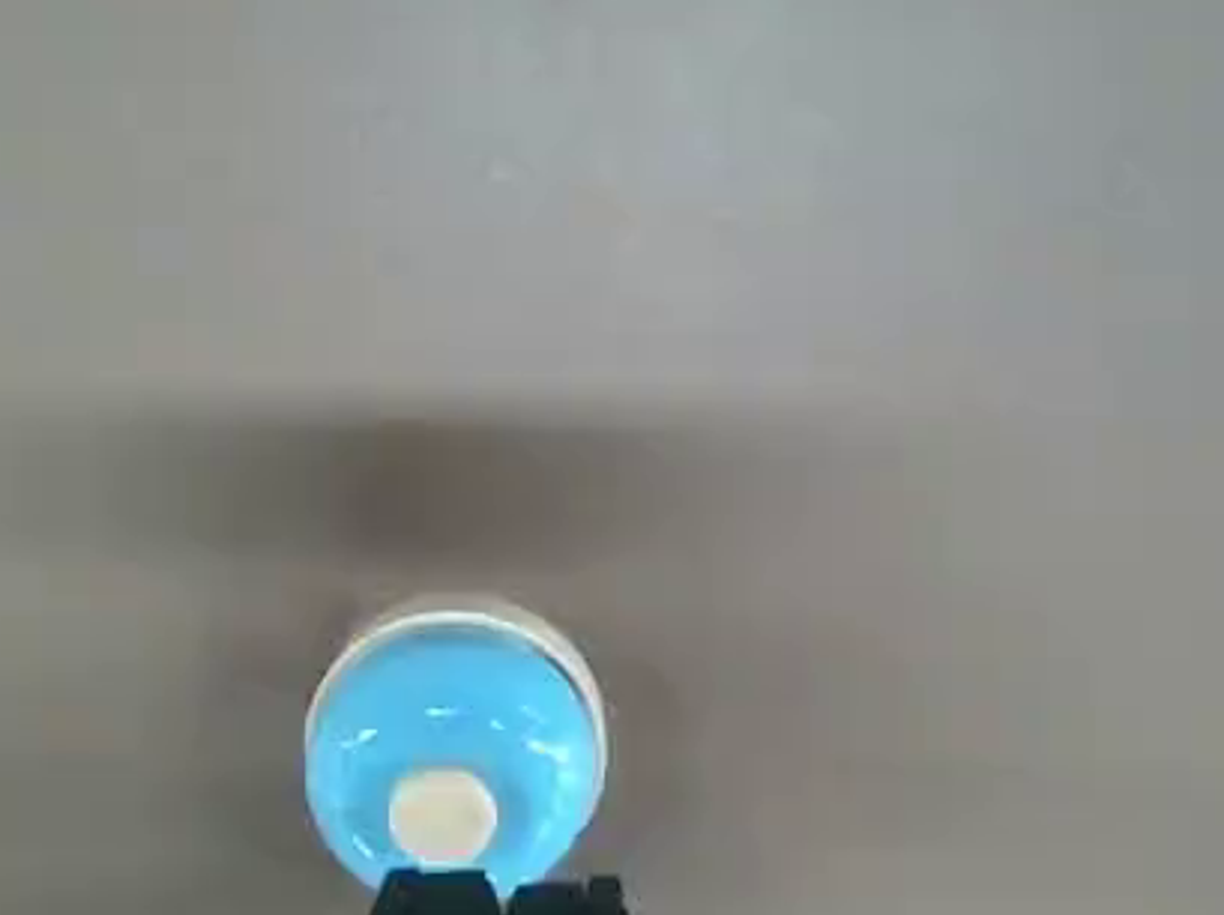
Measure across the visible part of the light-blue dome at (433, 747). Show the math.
Physical size ≈ 6.0 cm
Edge pixels: (306, 747), (609, 747)
Size in the image = 609 - 306 = 303 px
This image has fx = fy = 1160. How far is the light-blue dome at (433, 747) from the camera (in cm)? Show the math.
Depth = focal length · physical size / size in the image = 1160 · 6.0 / 303 = 23.0 cm
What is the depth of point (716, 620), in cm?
24.6
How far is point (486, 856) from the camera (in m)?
0.218
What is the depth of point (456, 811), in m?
0.215
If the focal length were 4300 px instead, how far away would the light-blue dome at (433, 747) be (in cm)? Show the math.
Depth = focal length · physical size / size in the image = 4300 · 6.0 / 303 = 85.1 cm
